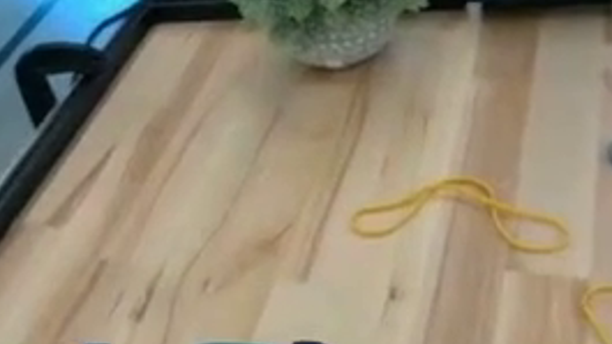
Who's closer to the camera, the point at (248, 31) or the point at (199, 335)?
The point at (199, 335)
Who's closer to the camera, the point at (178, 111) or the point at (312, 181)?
The point at (312, 181)
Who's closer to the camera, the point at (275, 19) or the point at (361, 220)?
The point at (361, 220)
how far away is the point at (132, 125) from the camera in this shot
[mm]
651 millimeters
